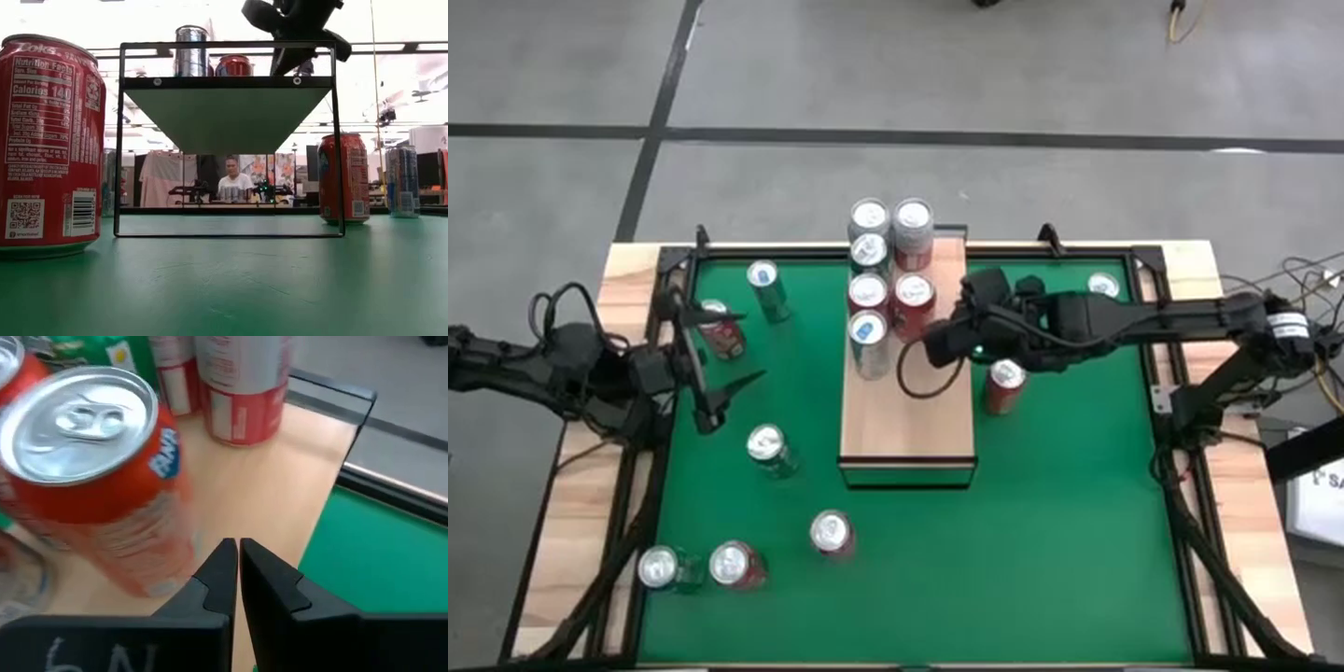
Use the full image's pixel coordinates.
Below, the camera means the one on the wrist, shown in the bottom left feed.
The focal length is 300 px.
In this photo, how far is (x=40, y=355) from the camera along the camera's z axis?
0.142 m

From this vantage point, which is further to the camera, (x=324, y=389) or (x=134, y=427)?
(x=324, y=389)

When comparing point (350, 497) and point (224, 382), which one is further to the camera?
point (350, 497)

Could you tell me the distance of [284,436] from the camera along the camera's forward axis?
25.3 centimetres

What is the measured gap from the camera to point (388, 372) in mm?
1766

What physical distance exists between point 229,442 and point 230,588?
183 mm

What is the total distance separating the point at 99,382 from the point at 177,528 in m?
0.068

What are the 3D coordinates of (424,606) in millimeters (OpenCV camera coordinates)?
(214, 109, 330)

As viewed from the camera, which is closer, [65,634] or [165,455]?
[65,634]

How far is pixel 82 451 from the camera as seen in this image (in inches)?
3.75

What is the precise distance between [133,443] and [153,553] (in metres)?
0.060

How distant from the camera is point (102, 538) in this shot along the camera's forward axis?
4.52 inches

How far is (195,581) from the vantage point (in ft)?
0.234

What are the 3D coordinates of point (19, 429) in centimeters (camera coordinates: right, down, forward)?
(-7.0, -2.6, 10.1)

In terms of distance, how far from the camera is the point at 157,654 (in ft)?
0.119

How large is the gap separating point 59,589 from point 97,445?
14.1 cm

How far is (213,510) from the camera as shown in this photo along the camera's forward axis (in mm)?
222
